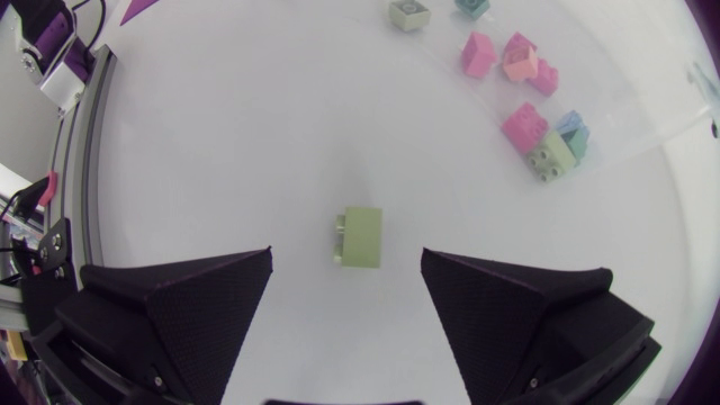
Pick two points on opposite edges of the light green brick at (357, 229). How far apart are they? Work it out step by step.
Real size ~ 3.0 cm
Endpoints: (356, 266), (359, 207)
Apparent size = sqrt((359 - 356)**2 + (266 - 207)**2) = 59 px
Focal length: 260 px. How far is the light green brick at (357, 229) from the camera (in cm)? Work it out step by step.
Distance = focal length * real size / apparent size = 260 * 3.0 / 59 = 13.2 cm
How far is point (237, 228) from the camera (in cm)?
15.7
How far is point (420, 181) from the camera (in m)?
0.170
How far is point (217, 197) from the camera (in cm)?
16.3
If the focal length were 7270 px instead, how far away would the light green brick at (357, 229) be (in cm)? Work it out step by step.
Distance = focal length * real size / apparent size = 7270 * 3.0 / 59 = 369.7 cm
